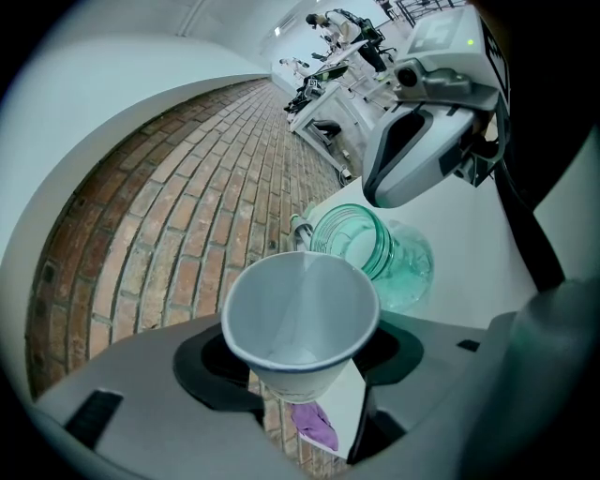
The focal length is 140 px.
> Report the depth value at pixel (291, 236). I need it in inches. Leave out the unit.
19.6
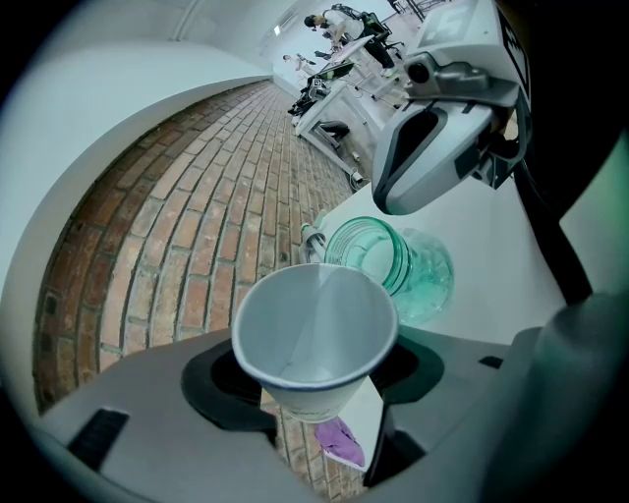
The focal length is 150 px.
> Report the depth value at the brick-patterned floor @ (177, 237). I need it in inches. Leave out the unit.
11.4
